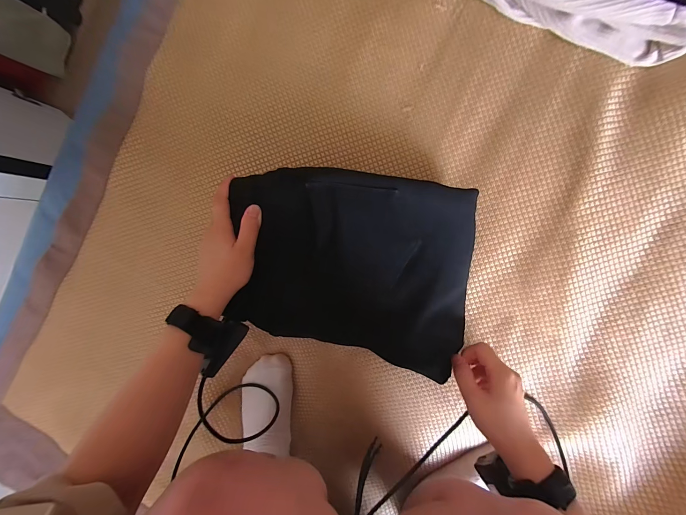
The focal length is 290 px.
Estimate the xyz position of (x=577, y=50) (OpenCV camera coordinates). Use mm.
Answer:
(279, -246, 349)

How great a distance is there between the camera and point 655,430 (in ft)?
1.207

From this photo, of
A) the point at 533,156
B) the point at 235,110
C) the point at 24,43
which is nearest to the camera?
the point at 533,156

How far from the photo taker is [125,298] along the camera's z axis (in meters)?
0.483

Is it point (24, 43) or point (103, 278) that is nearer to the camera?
point (103, 278)

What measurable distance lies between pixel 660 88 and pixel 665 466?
45.5cm

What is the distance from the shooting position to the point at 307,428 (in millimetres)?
491

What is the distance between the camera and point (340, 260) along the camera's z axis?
335 millimetres

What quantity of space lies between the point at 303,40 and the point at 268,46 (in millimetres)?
50

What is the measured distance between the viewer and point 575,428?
1.263 feet

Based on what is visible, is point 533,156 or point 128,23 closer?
point 533,156

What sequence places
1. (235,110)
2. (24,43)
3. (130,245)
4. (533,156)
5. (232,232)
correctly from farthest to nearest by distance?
(24,43) → (130,245) → (235,110) → (533,156) → (232,232)

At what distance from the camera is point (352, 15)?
37.7 centimetres

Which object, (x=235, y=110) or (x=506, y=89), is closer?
(x=506, y=89)

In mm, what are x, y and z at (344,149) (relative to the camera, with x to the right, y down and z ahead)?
(2, -145, 395)

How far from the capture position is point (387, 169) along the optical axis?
0.390 metres

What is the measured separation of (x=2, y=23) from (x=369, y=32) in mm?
897

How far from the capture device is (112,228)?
1.457 ft

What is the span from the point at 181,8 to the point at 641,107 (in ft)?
1.964

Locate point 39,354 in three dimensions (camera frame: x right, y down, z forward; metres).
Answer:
(-0.503, 0.160, 0.486)

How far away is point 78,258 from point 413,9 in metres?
0.599

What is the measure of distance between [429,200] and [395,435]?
34.7 centimetres

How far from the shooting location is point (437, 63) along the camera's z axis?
1.218 feet
